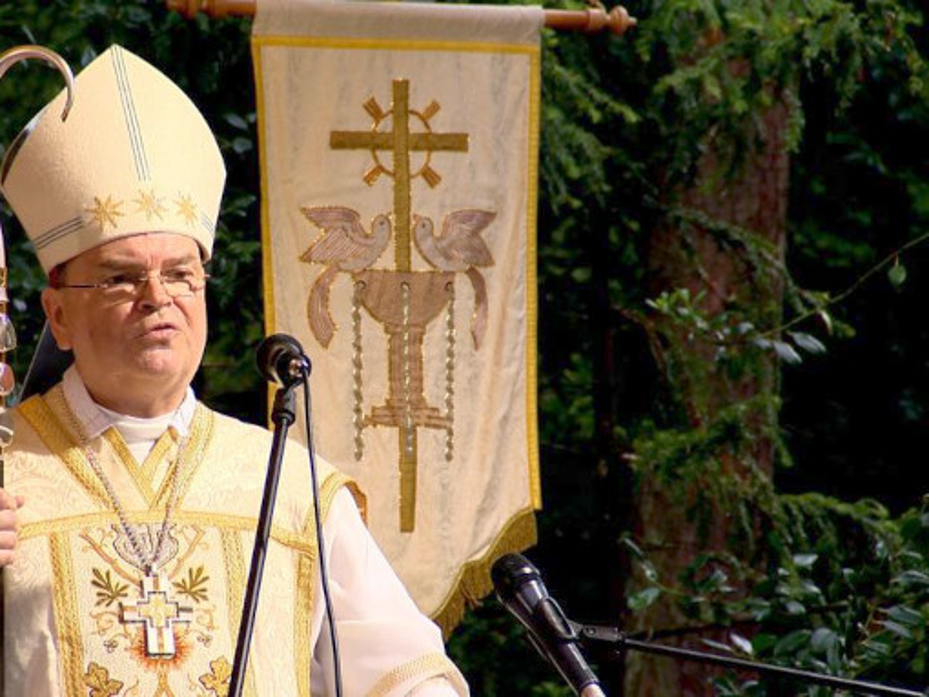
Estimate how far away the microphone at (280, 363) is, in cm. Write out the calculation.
Edge pixels: (256, 361), (312, 362)
Actual span across the view ≈ 9.1 cm
Span in the image = √((312 - 256)² + (362 - 361)²) = 56 px
Focal length ≈ 4510 px
Distance = focal length · actual span / span in the image = 4510 · 9.1 / 56 = 732.9 cm
